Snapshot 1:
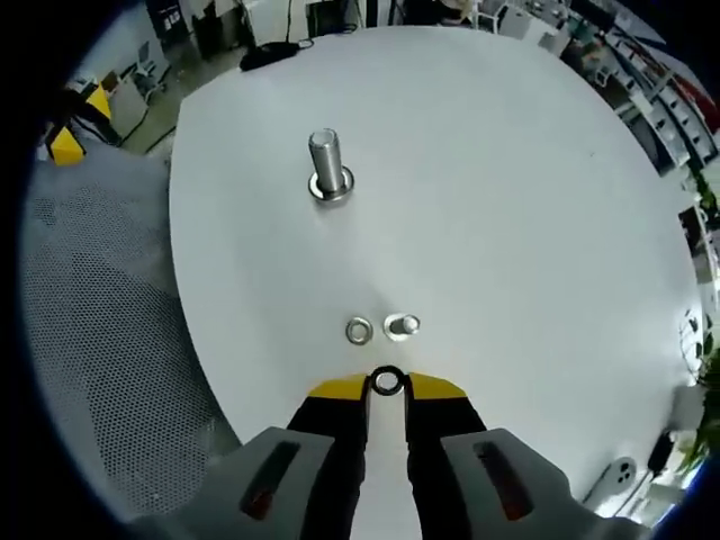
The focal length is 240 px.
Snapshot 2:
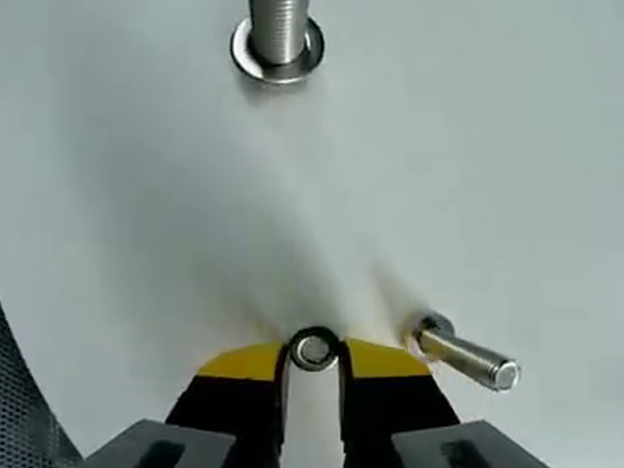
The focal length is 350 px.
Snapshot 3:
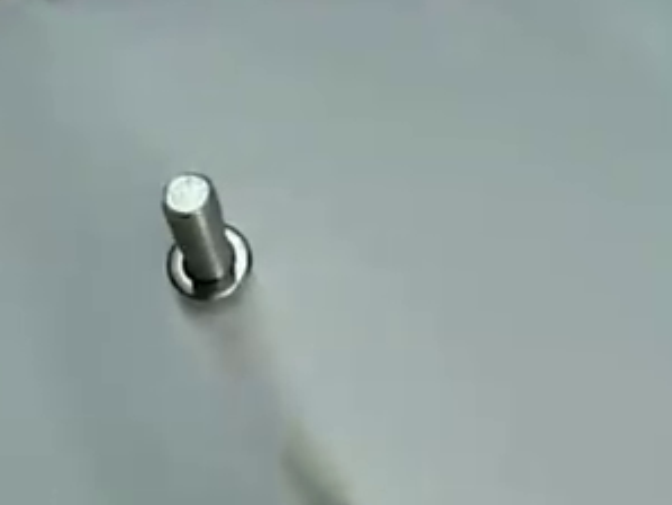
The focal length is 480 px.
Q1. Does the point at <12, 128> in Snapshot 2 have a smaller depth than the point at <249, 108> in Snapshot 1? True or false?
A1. True.

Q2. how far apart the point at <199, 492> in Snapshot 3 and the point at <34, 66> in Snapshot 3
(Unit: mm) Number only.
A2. 307

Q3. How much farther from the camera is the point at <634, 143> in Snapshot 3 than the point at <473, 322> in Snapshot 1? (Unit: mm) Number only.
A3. 116

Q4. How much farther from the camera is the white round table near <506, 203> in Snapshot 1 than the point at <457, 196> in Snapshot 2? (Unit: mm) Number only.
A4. 62

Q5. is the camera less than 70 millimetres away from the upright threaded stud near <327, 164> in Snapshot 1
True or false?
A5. False.

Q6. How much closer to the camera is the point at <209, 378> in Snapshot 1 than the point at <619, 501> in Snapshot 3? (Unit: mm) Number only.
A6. 28

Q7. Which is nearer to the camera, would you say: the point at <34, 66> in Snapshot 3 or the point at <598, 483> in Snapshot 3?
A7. point at <598, 483> in Snapshot 3

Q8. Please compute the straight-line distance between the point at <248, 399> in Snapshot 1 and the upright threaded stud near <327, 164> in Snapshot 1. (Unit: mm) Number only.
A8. 182

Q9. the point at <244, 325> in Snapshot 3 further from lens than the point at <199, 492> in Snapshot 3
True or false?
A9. True.

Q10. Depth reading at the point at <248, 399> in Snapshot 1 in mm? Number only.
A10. 145

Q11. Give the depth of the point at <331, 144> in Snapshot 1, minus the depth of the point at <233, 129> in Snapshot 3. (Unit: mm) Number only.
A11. -122

